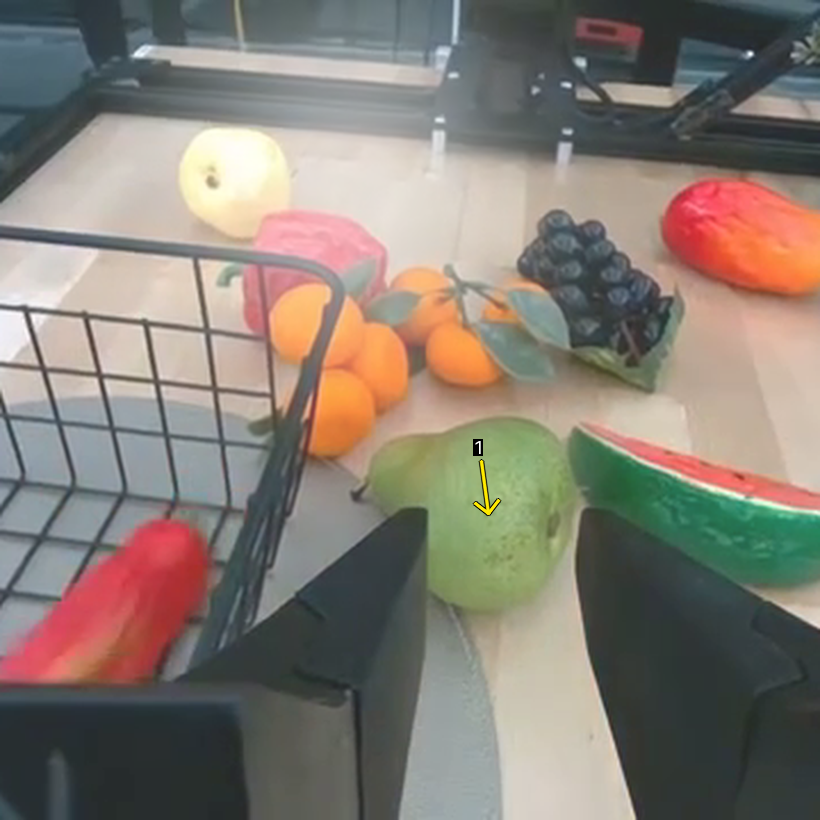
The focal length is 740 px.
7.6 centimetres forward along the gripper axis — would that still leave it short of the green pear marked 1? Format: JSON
{"value": true}
